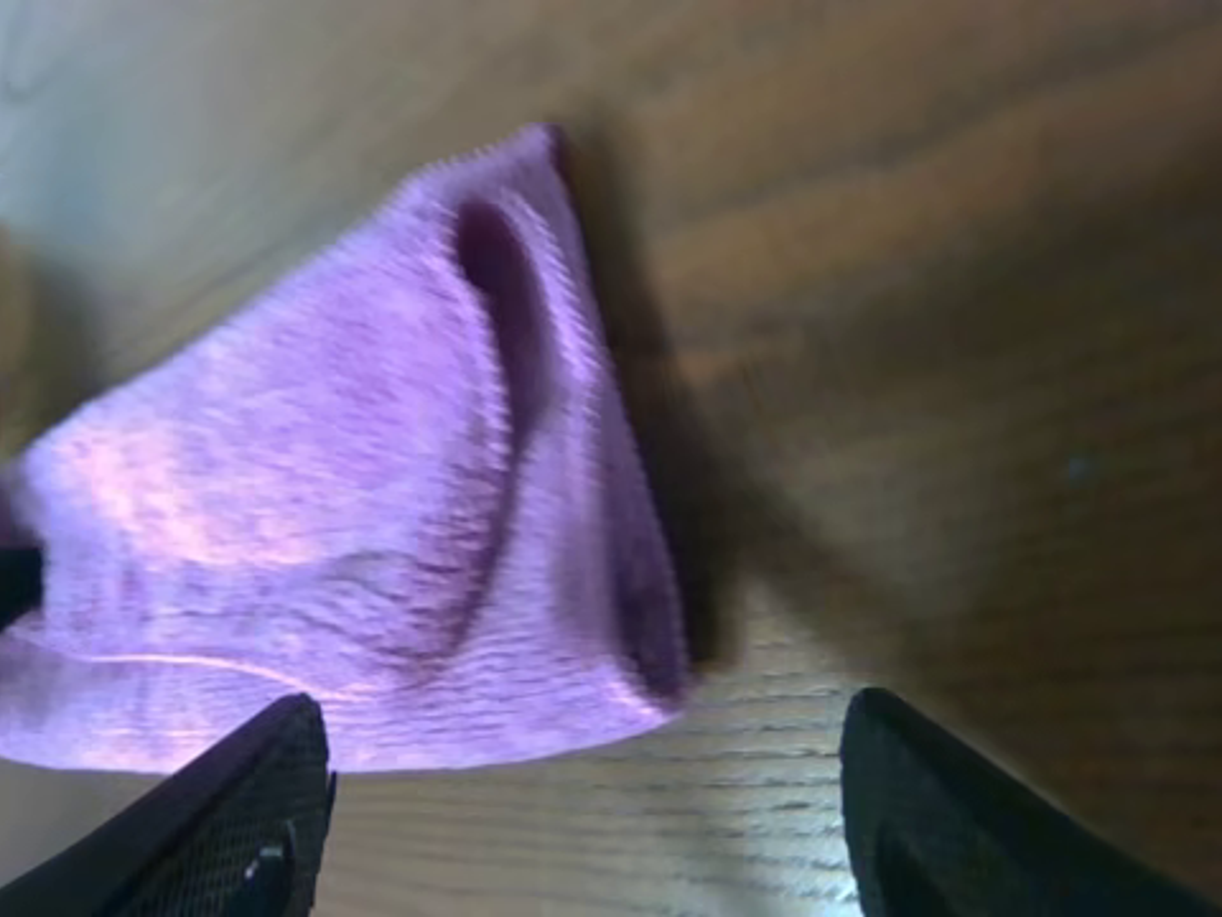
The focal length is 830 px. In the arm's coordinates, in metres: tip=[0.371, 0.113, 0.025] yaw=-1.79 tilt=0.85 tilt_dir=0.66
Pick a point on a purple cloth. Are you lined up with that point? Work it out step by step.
Purple cloth: at (339, 520)
Where the gripper would land if lowered straight down: (738, 704)
Offset right in the picture ≈ -0.075 m
Offset up in the picture ≈ 0.027 m
Picture right, in the arm's axes = (cos(yaw), sin(yaw)) = (cos(-1.79), sin(-1.79)) = (-0.217, -0.976)
Picture up, in the arm's axes = (-sin(yaw), cos(yaw)) = (0.976, -0.217)
Move = offset right × picture right + offset up × picture up = -0.075 × (-0.217, -0.976) + 0.027 × (0.976, -0.217) = (0.043, 0.067) m
Target = tip + move = (0.371, 0.113) + (0.043, 0.067) = (0.414, 0.180) m
Distance to move = √(0.043² + 0.067²) = 0.080 m
Lined up (within 0.02 m)? 0.080 ≥ 0.02, so no
